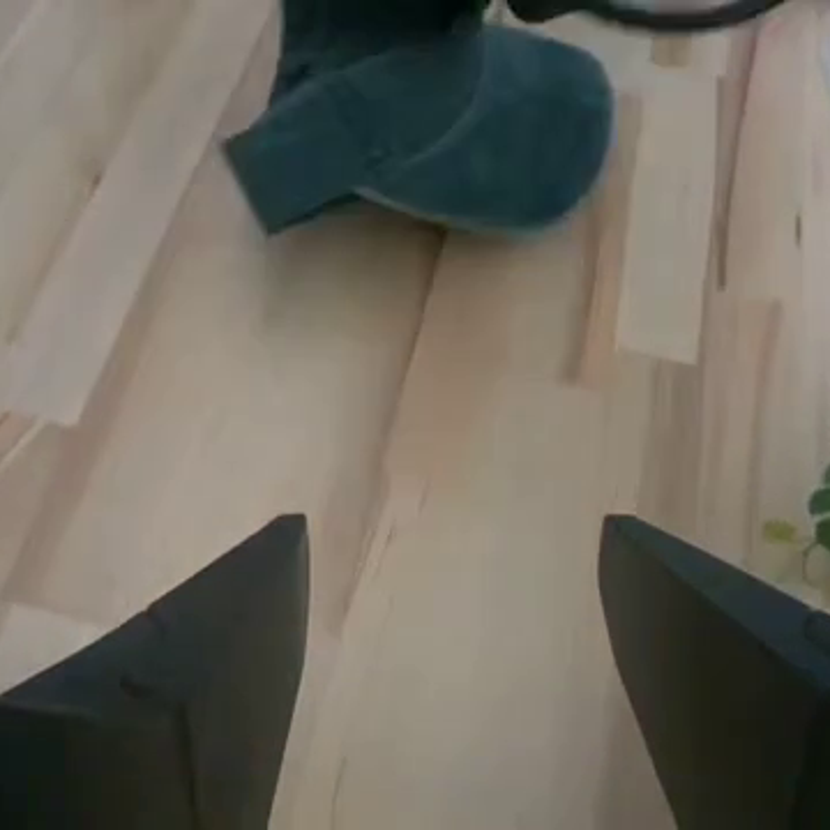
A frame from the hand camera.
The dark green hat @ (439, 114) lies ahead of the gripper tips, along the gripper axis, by 30cm.
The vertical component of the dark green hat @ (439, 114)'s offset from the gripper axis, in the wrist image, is 7cm up.
